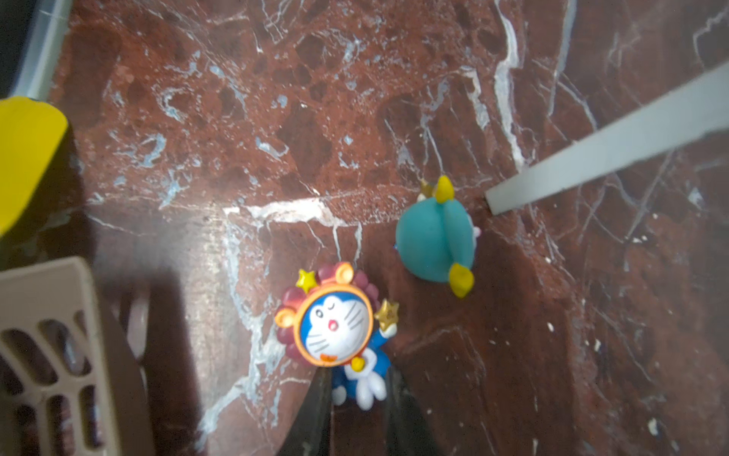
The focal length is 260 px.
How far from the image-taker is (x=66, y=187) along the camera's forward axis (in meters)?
0.110

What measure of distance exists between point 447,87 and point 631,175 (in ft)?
0.385

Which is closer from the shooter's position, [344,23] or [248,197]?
[248,197]

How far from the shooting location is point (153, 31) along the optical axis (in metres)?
0.128

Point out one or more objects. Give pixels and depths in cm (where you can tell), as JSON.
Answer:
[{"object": "shelf leg", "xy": [591, 158], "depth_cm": 8.0}, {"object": "teal-capped figurine", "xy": [436, 240], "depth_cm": 8.4}, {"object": "brown-maned figurine", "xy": [335, 328]}]

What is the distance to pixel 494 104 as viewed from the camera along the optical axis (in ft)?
0.476

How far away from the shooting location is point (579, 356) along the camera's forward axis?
0.125 meters

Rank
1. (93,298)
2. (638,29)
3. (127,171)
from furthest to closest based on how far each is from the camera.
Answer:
(638,29) > (127,171) > (93,298)

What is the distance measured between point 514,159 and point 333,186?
10.1 centimetres

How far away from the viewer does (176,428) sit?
99mm

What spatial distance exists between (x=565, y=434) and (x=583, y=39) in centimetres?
21.1

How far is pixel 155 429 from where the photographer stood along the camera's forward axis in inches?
3.87

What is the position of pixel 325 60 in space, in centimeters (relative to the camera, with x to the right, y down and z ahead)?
(-1.6, -8.5, 13.7)

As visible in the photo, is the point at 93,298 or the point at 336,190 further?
the point at 336,190

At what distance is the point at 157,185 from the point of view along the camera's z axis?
0.115 meters

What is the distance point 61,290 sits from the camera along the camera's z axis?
0.082m

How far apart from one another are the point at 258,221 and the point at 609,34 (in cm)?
24.3

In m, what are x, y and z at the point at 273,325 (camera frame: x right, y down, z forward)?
(-0.035, 0.039, 0.110)
